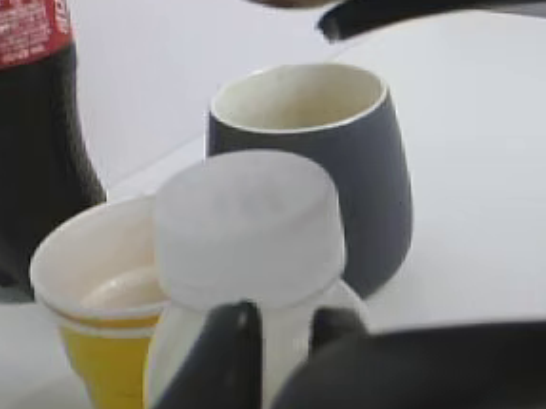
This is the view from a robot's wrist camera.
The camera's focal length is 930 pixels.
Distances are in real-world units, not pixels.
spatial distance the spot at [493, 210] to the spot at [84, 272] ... 0.223 m
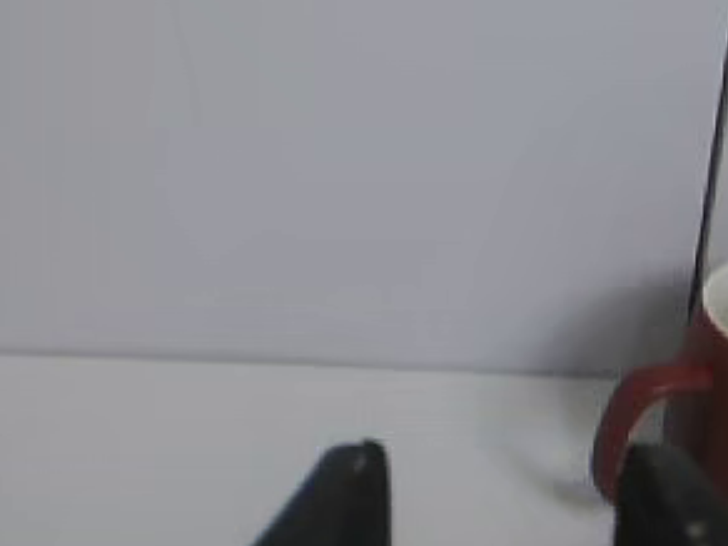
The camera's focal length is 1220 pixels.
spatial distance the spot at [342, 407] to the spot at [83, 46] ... 0.176 m
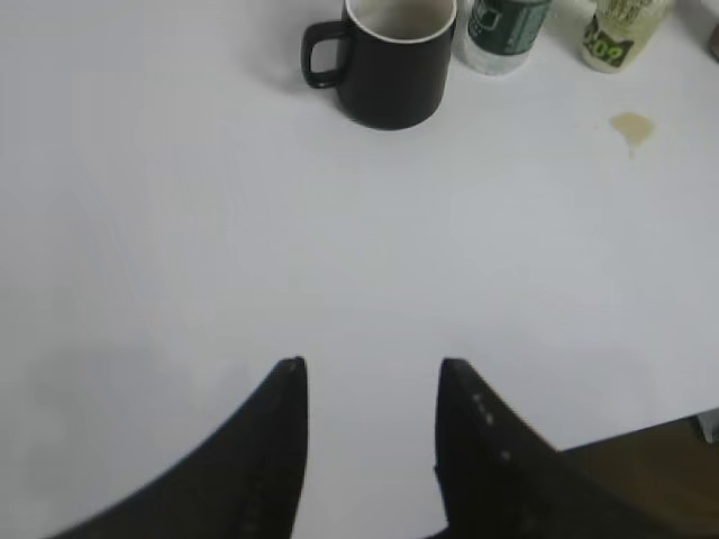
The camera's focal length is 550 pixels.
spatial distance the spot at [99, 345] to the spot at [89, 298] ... 0.034 m
